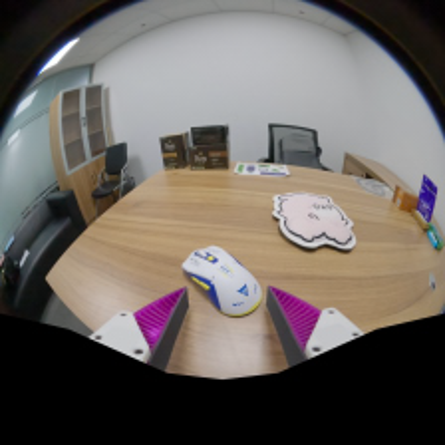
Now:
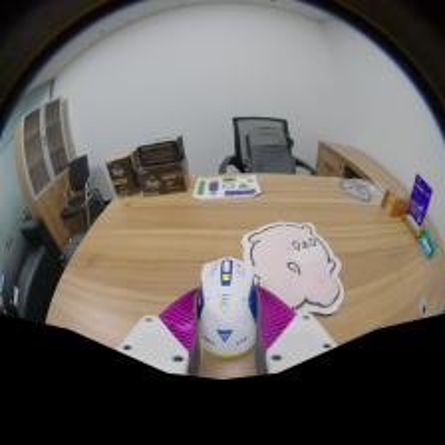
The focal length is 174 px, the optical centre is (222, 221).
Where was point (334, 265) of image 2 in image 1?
[347, 222]
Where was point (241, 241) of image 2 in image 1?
[272, 198]
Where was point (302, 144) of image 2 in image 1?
[330, 157]
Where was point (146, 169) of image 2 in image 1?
[196, 146]
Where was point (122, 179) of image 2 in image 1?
[172, 153]
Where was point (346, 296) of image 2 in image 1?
[358, 244]
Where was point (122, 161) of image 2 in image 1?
[175, 138]
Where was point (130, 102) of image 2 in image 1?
[173, 99]
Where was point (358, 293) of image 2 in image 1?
[369, 245]
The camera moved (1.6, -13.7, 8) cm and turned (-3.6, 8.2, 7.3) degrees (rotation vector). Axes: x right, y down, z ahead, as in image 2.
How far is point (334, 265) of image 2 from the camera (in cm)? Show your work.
In image 1: (347, 222)
Lens distortion: too large to triangulate
Depth by eye ≈ 28.0 cm
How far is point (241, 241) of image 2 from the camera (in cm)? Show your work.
In image 1: (272, 198)
Lens distortion: small
Corrected for the turn = (272, 198) rotated by (3.6, -8.2, -7.3) degrees = (242, 183)
Disparity in y = 183 - 241 = -58 px
Pixels from centre = 183 - 221 = -38 px
Depth = (focal length · move down - pixels from centre · move ahead) / disparity = (174 · (-13.7) - (-38) · 8) / (-58) = (-2383.8 - (-304)) / (-58) = -2079.8 / (-58) = 35.9 cm
